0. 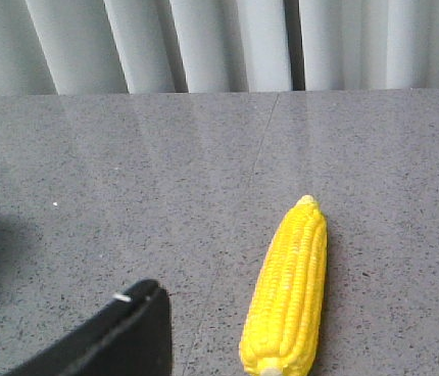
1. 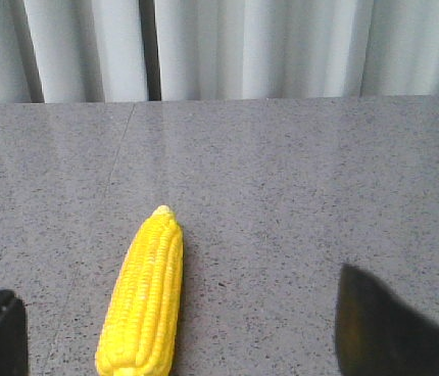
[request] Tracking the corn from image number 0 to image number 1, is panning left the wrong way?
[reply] no
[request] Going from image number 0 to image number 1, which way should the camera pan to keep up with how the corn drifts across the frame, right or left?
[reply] left
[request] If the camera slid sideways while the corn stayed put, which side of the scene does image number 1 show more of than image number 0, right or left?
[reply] right
